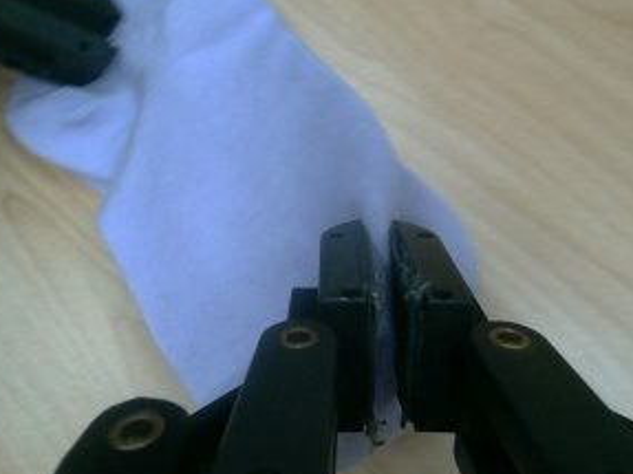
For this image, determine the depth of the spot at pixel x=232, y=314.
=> approximately 12.9 centimeters
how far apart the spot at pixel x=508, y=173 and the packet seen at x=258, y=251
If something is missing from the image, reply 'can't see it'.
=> can't see it
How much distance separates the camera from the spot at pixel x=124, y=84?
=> approximately 16.5 centimeters
